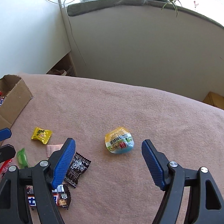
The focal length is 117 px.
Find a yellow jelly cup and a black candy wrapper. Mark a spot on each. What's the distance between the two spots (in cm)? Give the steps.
Yellow jelly cup: at (119, 143), depth ≈ 15.9 cm
Black candy wrapper: at (76, 167), depth ≈ 14.9 cm
Gap across the image ≈ 7.2 cm
Depth gap = 15.9 − 14.9 = 1.0 cm
Straight-line distance = √(gap across the image² + depth gap²) = √(7.2² + 1.0²) = 7.3 cm
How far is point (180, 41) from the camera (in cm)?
40.3
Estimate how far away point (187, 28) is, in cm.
33.4
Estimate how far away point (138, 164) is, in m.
0.151
